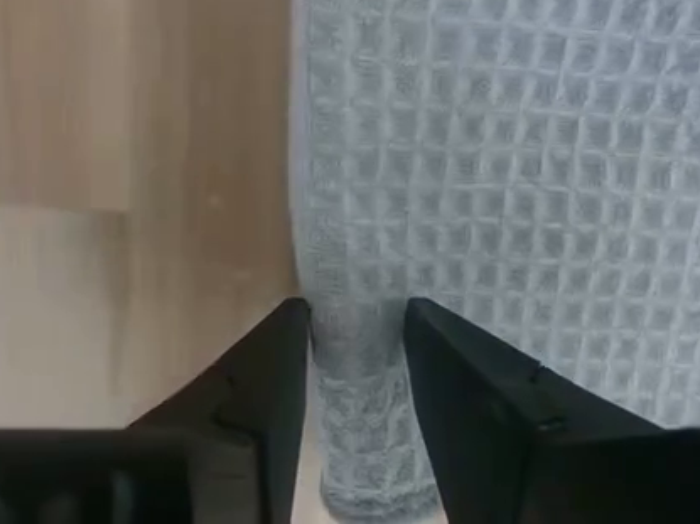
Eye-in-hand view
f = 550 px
What three-part shift, in the hand's frame, reaches the waffle weave located at (555, 154)? A rough figure will do. Write numbers in words. -> right by thirty-eight millimetres / up by thirty-one millimetres / forward by eight millimetres
